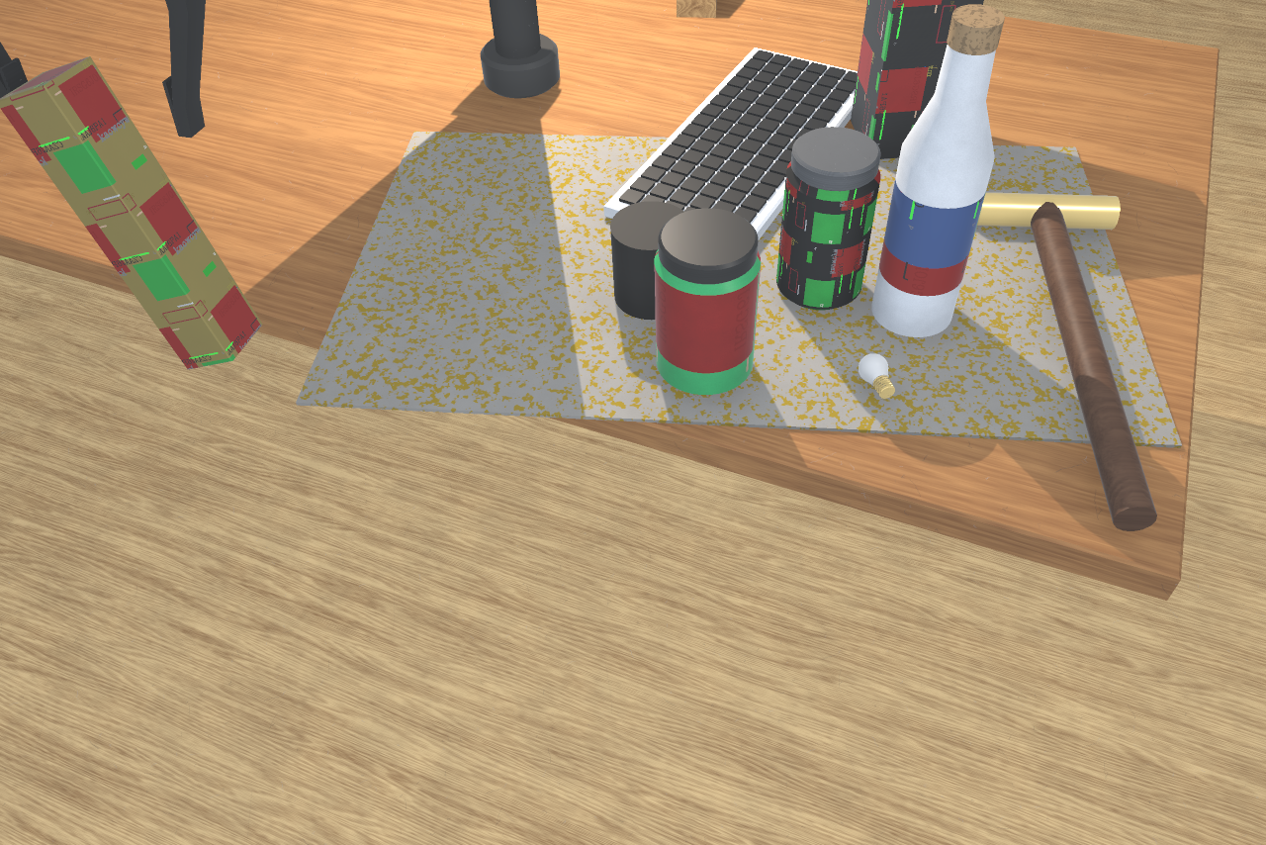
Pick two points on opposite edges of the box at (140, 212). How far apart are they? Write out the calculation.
True size ≈ 5.5 cm
Edges: (97, 241), (176, 190)
Apparent size = √((176 - 97)² + (241 - 190)²) = 94 px
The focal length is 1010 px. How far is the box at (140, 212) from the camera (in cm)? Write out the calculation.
Distance = focal length × true size / apparent size = 1010 × 5.5 / 94 = 59.1 cm
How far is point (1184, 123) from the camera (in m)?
0.938
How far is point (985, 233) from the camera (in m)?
0.833
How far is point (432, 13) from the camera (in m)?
1.134
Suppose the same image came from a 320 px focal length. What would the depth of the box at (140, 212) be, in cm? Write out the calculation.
Distance = focal length × true size / apparent size = 320 × 5.5 / 94 = 18.7 cm
